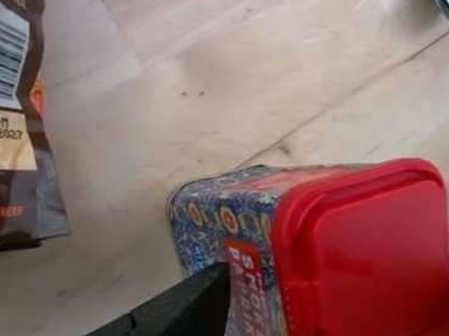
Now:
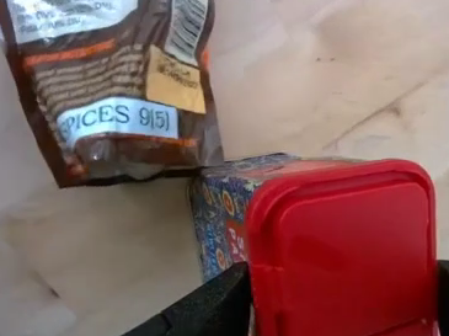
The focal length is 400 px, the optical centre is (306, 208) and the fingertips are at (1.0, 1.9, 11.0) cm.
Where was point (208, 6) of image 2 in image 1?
[30, 33]
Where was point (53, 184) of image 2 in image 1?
out of view
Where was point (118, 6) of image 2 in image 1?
out of view
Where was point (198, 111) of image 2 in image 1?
[24, 167]
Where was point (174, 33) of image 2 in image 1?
out of view
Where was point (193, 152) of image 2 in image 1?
[20, 222]
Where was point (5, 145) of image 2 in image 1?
out of view
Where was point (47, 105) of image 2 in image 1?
out of view
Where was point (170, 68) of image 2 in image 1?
out of view
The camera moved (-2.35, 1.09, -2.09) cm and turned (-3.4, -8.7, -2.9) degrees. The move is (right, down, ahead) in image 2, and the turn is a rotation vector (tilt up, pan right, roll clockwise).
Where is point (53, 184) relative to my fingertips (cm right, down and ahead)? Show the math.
In image 1: out of view, so can't triangulate
Estimated depth ~ 13.0 cm
Right of the camera = (x - centre x) * depth / focal length = (53 - 306) * 13.0 / 400 = -8.2 cm
Down from the camera = (y - centre y) * depth / focal length = (184 - 208) * 13.0 / 400 = -0.8 cm
Offset = (right, down, depth) - fingertips = (-8.2, -0.8, 13.0) - (1.0, 1.9, 11.0) = (-9.2, -2.7, 2.0) cm
Would the fingertips close on that exact spot? no
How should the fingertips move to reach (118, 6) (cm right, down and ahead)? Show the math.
In image 1: out of view, so can't triangulate
Estimated depth ~ 11.3 cm
Right of the camera = (x - centre x) * depth / focal length = (118 - 306) * 11.3 / 400 = -5.3 cm
Down from the camera = (y - centre y) * depth / focal length = (6 - 208) * 11.3 / 400 = -5.7 cm
Offset = (right, down, depth) - fingertips = (-5.3, -5.7, 11.3) - (1.0, 1.9, 11.0) = (-6.3, -7.6, 0.3) cm
Would the fingertips close on that exact spot? no
